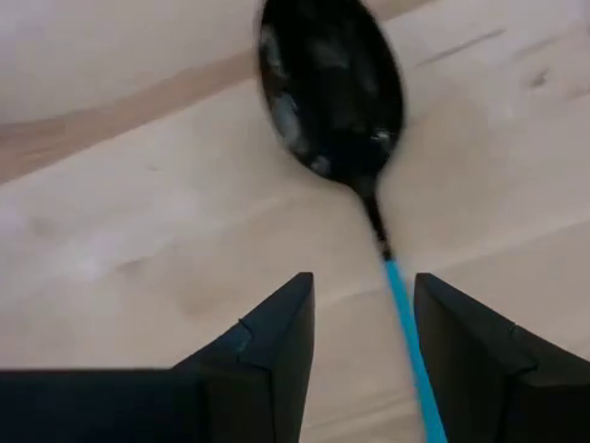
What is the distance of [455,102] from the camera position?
0.389ft

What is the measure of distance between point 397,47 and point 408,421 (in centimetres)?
14.3

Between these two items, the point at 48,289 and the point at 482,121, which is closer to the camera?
the point at 482,121

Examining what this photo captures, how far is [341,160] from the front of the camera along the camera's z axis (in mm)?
114

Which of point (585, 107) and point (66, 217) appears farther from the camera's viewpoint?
point (66, 217)

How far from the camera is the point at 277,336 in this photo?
70 millimetres

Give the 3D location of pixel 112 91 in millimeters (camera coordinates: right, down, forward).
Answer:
(-57, -41, 131)

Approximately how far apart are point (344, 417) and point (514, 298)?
0.276ft

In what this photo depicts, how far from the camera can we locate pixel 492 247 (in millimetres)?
132

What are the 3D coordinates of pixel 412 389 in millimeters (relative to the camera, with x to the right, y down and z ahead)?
(47, 68, 155)

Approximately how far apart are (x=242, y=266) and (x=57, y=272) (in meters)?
0.071

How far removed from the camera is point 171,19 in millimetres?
122

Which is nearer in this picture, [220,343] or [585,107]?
[220,343]

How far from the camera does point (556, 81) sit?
113 mm

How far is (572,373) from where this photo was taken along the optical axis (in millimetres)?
53

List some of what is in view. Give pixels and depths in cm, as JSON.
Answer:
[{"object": "spoon", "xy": [349, 135], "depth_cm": 10.8}]

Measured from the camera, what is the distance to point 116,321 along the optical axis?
0.527 feet

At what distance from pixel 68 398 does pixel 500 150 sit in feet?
0.414
